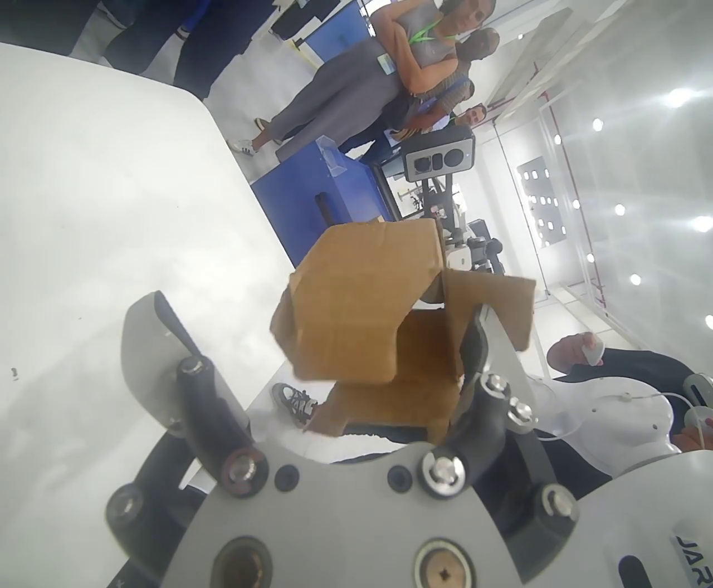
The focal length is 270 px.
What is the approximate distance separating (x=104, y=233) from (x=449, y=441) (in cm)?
44.3

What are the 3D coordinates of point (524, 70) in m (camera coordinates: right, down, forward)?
(3.723, -4.654, 5.177)

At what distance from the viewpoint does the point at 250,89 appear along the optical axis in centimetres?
213.1

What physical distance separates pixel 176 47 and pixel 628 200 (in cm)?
639.6

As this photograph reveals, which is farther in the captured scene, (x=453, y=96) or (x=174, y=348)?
(x=453, y=96)

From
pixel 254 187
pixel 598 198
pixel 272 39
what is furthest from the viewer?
pixel 598 198

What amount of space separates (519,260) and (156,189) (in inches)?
278.28

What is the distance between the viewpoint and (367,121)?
4.714ft

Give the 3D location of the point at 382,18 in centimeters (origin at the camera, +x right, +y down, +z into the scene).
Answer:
(16.7, -128.1, 115.8)

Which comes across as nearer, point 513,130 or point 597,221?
point 597,221

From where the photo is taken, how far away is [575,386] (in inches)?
16.37

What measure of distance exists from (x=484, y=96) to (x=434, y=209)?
7.378 m

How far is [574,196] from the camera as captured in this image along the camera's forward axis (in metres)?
5.343

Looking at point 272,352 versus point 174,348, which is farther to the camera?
point 272,352

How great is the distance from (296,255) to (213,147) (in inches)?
13.73

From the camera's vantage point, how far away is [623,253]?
15.012ft

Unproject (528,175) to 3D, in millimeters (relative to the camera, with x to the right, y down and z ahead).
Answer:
(4014, -2593, 5678)

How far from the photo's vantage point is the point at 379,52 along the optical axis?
3.938ft

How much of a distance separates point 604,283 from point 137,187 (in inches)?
293.84

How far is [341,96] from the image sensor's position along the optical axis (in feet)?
4.340

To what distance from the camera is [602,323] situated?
17.038 feet

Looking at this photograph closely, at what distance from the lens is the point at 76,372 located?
0.850ft

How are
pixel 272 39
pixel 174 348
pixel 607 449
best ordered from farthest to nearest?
pixel 272 39
pixel 607 449
pixel 174 348
